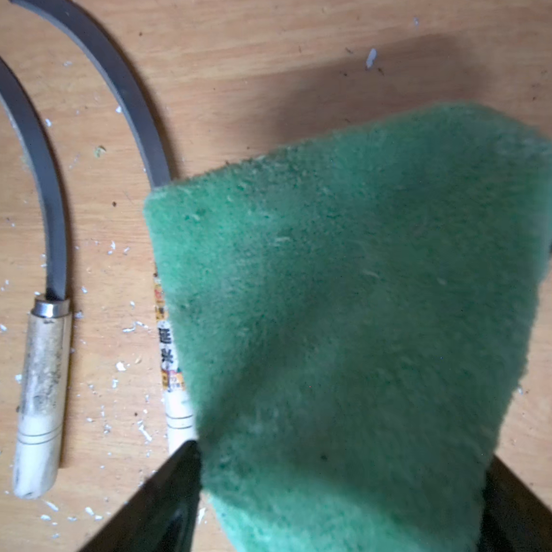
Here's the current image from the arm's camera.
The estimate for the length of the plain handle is 13.4 cm.
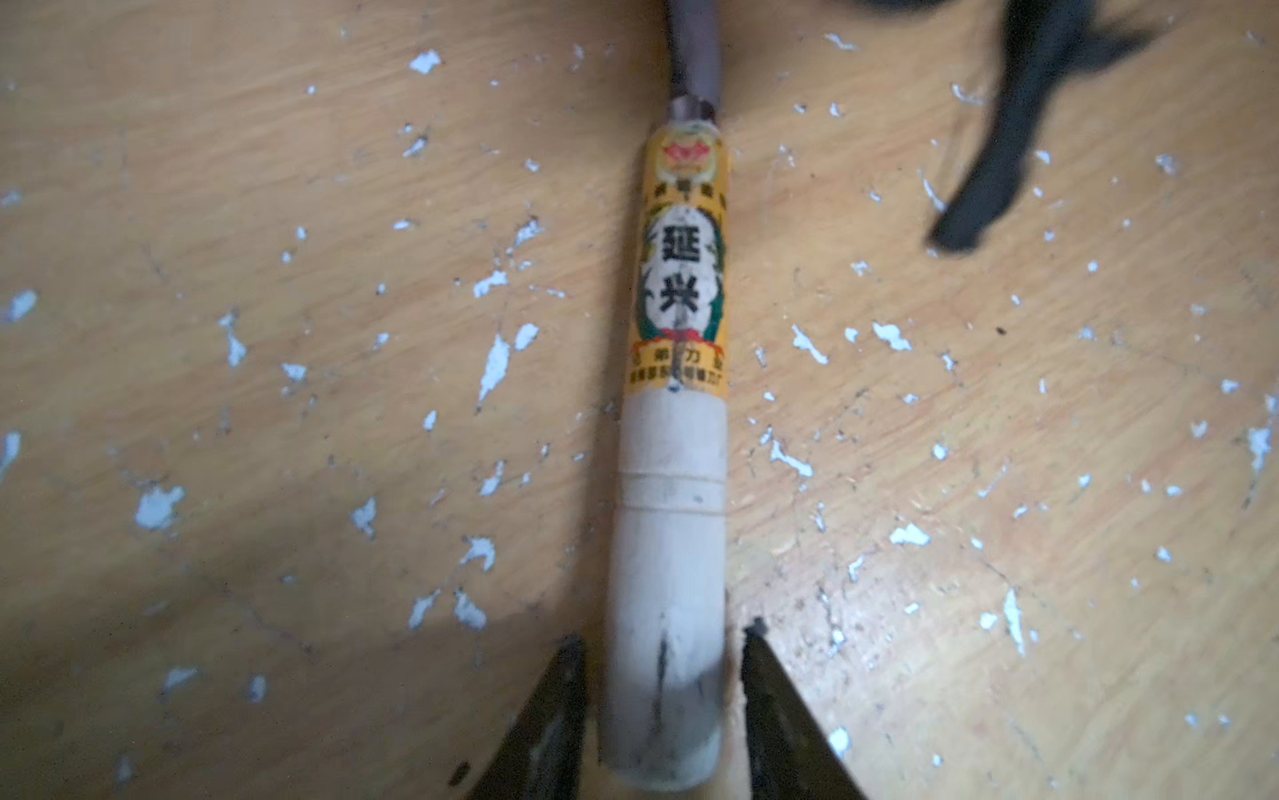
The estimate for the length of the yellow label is 5.9 cm.
